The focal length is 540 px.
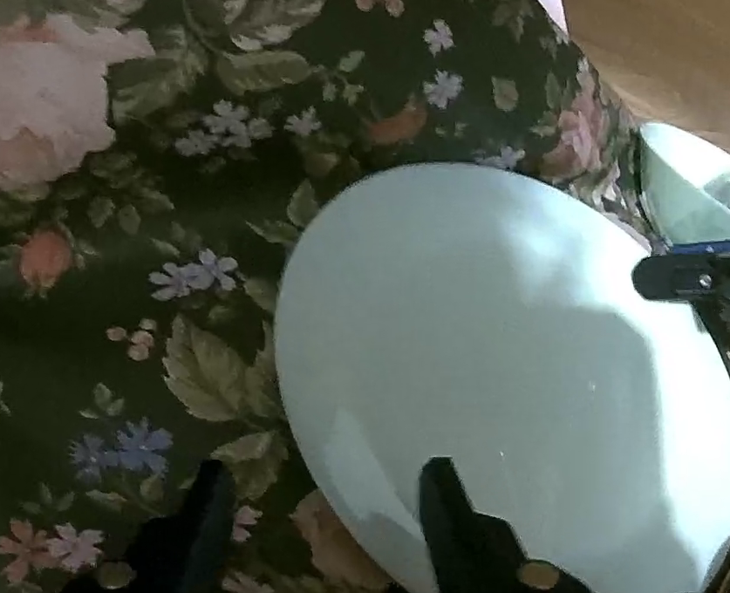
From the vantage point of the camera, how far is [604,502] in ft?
0.51

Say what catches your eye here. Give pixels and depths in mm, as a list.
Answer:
- mint green plate (501, 376): 177 mm
- floral cloth (22, 316): 136 mm

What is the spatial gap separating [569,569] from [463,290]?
0.11 m

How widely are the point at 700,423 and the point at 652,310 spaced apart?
5.5cm

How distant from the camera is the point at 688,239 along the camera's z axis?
0.26 metres

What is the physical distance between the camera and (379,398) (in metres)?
0.16

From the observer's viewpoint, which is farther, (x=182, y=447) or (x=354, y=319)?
(x=354, y=319)

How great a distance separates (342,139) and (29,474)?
0.14m

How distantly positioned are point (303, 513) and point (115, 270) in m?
0.10

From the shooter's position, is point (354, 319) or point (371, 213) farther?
point (371, 213)

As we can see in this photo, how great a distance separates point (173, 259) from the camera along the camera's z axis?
0.17 meters

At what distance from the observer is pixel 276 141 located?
0.545ft

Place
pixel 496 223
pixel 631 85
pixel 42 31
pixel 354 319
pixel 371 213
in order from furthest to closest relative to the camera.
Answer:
pixel 631 85
pixel 496 223
pixel 371 213
pixel 354 319
pixel 42 31

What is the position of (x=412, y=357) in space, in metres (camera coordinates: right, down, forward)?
(0.016, 0.020, 0.172)

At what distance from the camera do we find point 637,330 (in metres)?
0.21

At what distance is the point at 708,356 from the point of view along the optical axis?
19.5 cm

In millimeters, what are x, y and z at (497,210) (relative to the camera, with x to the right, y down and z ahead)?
(56, -37, 221)

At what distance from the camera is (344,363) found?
157mm
